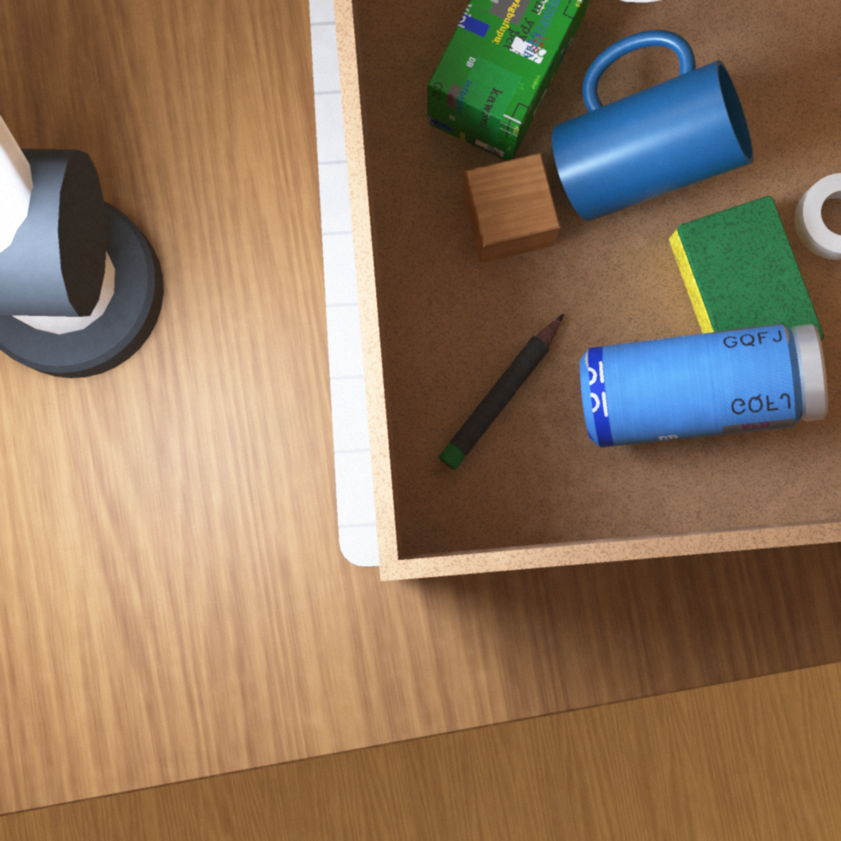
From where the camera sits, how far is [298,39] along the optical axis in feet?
2.762

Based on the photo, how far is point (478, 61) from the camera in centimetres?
76.1

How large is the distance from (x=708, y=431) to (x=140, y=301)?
38.2 centimetres

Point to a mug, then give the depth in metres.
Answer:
(651, 133), 0.737 metres

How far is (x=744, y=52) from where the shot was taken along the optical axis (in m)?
0.836

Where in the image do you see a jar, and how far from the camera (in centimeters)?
(703, 384), 72.2 centimeters

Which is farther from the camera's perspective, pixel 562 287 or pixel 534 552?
pixel 562 287

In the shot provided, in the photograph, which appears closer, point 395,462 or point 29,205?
point 29,205

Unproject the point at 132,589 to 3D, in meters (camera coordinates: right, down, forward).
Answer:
(-0.197, 0.116, 0.803)

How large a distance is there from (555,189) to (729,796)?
950 mm

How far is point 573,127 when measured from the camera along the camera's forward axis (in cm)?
76.8

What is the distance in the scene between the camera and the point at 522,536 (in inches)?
31.58

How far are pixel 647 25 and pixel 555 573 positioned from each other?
0.394 m

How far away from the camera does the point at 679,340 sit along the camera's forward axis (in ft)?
2.438

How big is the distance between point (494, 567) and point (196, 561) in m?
0.258

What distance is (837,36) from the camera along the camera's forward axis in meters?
0.837

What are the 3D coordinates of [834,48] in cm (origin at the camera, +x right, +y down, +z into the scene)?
(29.5, -26.5, 83.6)

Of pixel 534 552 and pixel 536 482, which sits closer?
pixel 534 552

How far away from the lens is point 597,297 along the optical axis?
819mm
